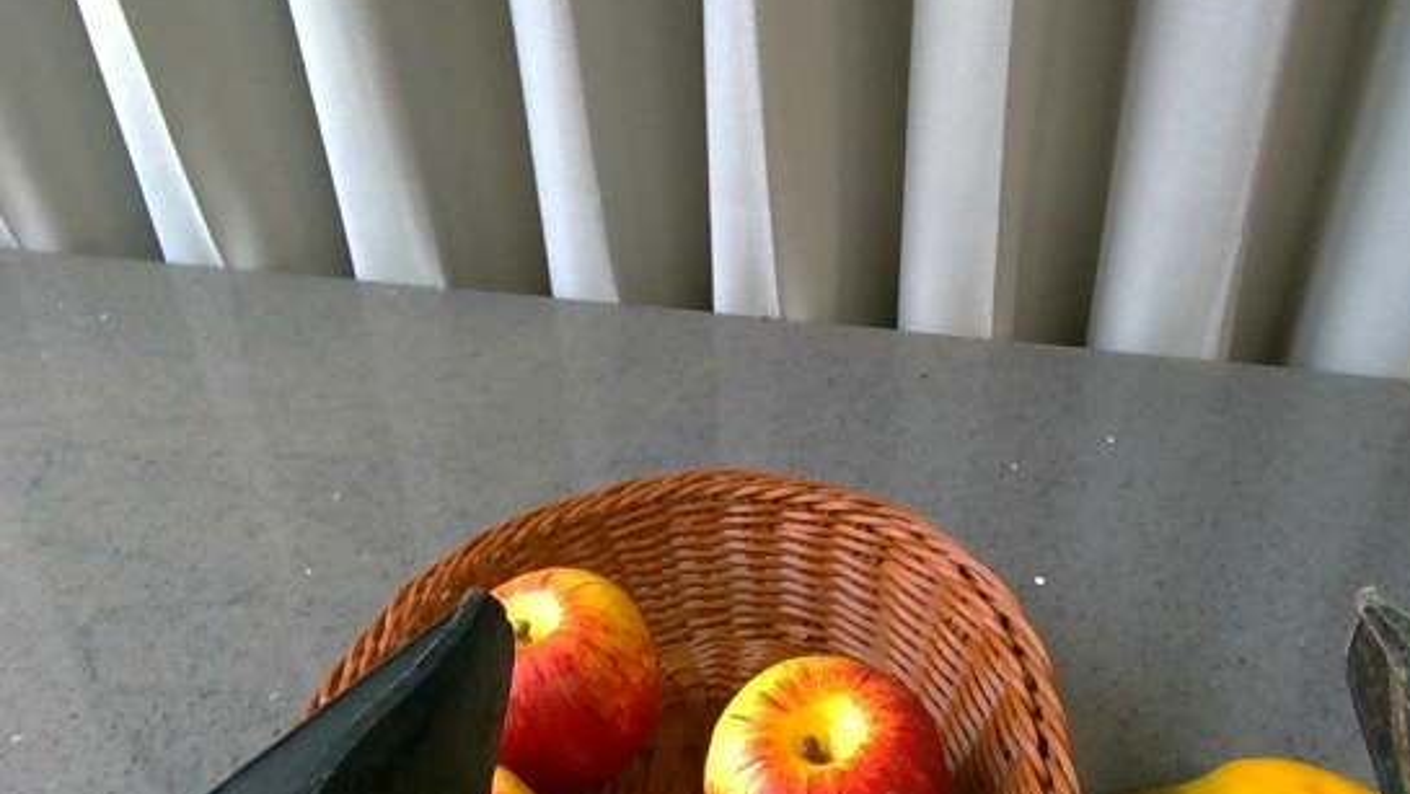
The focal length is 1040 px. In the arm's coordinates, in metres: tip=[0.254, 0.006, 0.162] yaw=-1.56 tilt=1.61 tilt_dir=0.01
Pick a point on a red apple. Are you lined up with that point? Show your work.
Red apple: pixel (824, 784)
Spot straight below the gripper: below the picture
Gap right in the picture ≈ -0.005 m
Gap up in the picture ≈ 0.122 m
Picture right, in the arm's axes = (cos(yaw), sin(yaw)) = (cos(-1.56), sin(-1.56)) = (0.011, -1.000)
Picture up, in the arm's axes = (-sin(yaw), cos(yaw)) = (1.000, 0.011)
Move = gap right × picture right + gap up × picture up = -0.005 × (0.011, -1.000) + 0.122 × (1.000, 0.011) = (0.122, 0.006) m
New position = tip + move = (0.254, 0.006) + (0.122, 0.006) = (0.376, 0.012) m
Distance to move = √(0.122² + 0.006²) = 0.122 m
Lined up (within 0.02 m)? 0.122 ≥ 0.02, so no
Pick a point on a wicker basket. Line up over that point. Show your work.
Wicker basket: pixel (751, 567)
Spot straight below the gripper: below the picture
Gap right in the picture ≈ -0.033 m
Gap up in the picture ≈ 0.262 m
Picture right, in the arm's axes = (cos(yaw), sin(yaw)) = (cos(-1.56), sin(-1.56)) = (0.011, -1.000)
Picture up, in the arm's axes = (-sin(yaw), cos(yaw)) = (1.000, 0.011)
Move = gap right × picture right + gap up × picture up = -0.033 × (0.011, -1.000) + 0.262 × (1.000, 0.011) = (0.262, 0.036) m
New position = tip + move = (0.254, 0.006) + (0.262, 0.036) = (0.516, 0.042) m
Distance to move = √(0.262² + 0.036²) = 0.264 m
Lined up already (within 0.02 m)? 0.264 ≥ 0.02, so no
